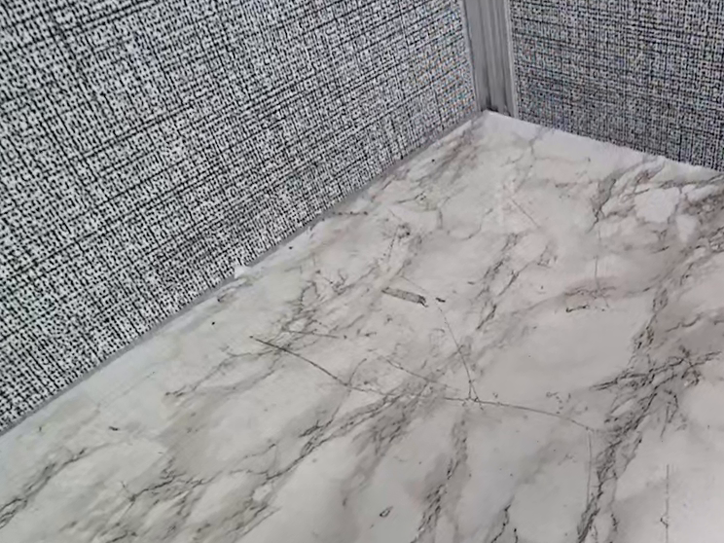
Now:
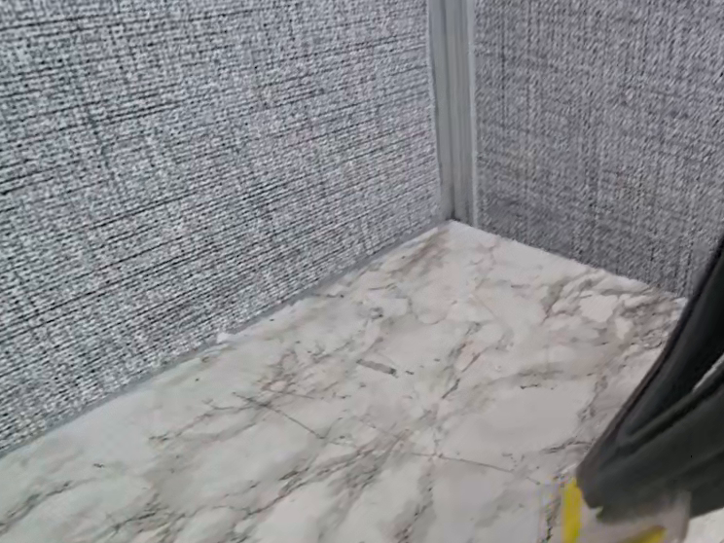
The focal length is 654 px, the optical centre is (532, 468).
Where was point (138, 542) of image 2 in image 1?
[154, 515]
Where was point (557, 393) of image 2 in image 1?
[608, 315]
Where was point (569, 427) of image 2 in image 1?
[623, 357]
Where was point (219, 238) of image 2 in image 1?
[225, 158]
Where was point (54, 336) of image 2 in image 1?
[58, 286]
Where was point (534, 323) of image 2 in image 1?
[582, 230]
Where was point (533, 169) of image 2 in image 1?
[578, 39]
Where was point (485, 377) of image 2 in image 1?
[525, 300]
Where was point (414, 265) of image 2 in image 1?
[444, 169]
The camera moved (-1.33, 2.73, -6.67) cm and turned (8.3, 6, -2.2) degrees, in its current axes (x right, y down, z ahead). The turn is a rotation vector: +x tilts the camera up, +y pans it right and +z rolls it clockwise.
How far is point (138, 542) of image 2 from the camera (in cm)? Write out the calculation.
In image 1: (154, 515)
Lens distortion: small
Without the rotation = (154, 515) rotated by (-8.3, -6, 2.2) degrees = (43, 601)
Disparity in x = 43 - 138 = -95 px
Pixels from centre = 43 - 532 = -489 px
Depth = (focal length · move right - pixels from centre · move ahead) / disparity = (654 · (-1.33) - (-489) · (-6.67)) / (-95) = (-869.82 - 3261.63) / (-95) = -4131.45 / (-95) = 43.5 cm
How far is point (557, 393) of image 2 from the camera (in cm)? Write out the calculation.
In image 1: (608, 315)
Lens distortion: small, but non-square pixels can throw off triangulation
Depth by eye ≈ 58.0 cm
